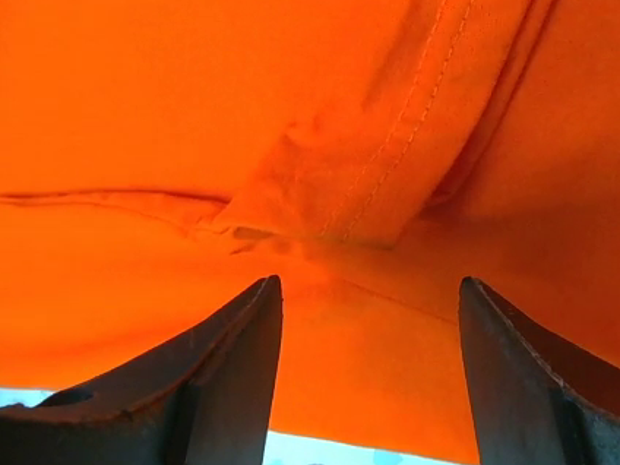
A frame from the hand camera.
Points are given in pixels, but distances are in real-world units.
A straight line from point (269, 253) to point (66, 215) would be 10.1 cm long.
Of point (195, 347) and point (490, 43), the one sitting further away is point (490, 43).
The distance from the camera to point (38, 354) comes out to 31.0 cm.
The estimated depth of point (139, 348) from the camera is 26.2 cm.
